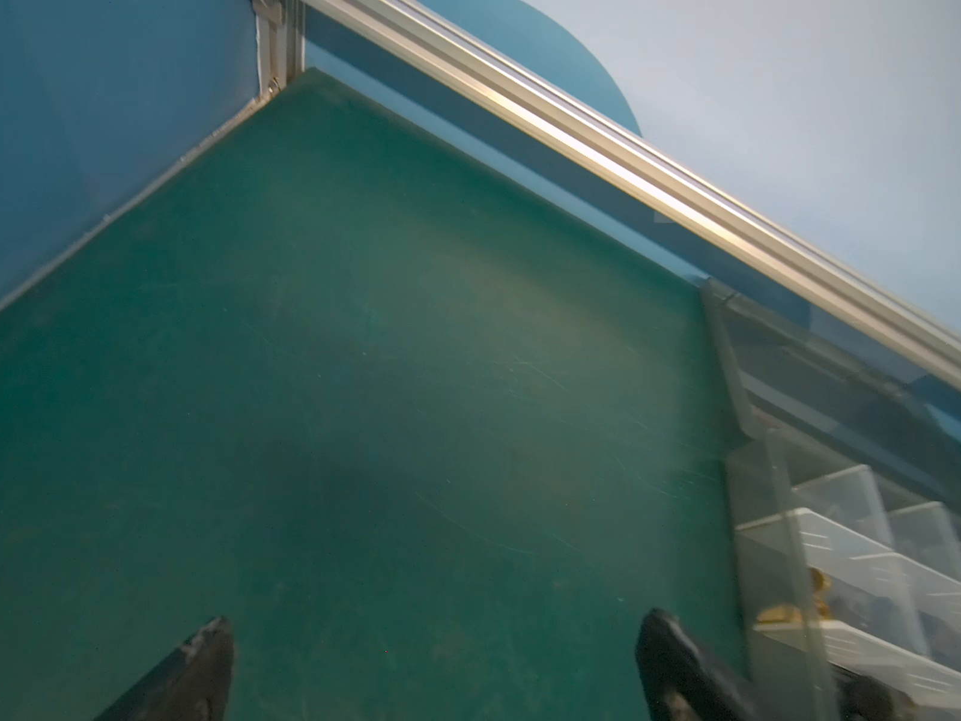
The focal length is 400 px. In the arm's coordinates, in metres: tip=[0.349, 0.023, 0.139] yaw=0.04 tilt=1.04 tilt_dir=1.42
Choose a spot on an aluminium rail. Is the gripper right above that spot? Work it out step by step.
Aluminium rail: at (588, 146)
Where the gripper would land: (360, 619)
Gap right in the picture ≈ 0.151 m
Gap up in the picture ≈ 0.329 m
Picture right, in the arm's axes = (cos(yaw), sin(yaw)) = (cos(0.04), sin(0.04)) = (0.999, 0.040)
Picture up, in the arm's axes = (-sin(yaw), cos(yaw)) = (-0.040, 0.999)
Move = gap right · picture right + gap up · picture up = 0.151 · (0.999, 0.040) + 0.329 · (-0.040, 0.999) = (0.138, 0.335) m
Goal = tip + move = (0.349, 0.023) + (0.138, 0.335) = (0.487, 0.358) m
Length of the move = √(0.138² + 0.335²) = 0.362 m
Lined up (within 0.02 m)? 0.362 ≥ 0.02, so no
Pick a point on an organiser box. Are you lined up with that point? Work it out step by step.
Organiser box: at (842, 561)
Where the gripper would land: (360, 619)
Gap right in the picture ≈ 0.307 m
Gap up in the picture ≈ 0.032 m
Picture right, in the arm's axes = (cos(yaw), sin(yaw)) = (cos(0.04), sin(0.04)) = (0.999, 0.040)
Picture up, in the arm's axes = (-sin(yaw), cos(yaw)) = (-0.040, 0.999)
Move = gap right · picture right + gap up · picture up = 0.307 · (0.999, 0.040) + 0.032 · (-0.040, 0.999) = (0.305, 0.044) m
Goal = tip + move = (0.349, 0.023) + (0.305, 0.044) = (0.654, 0.067) m
Length of the move = √(0.305² + 0.044²) = 0.308 m
Lined up (within 0.02 m)? 0.308 ≥ 0.02, so no
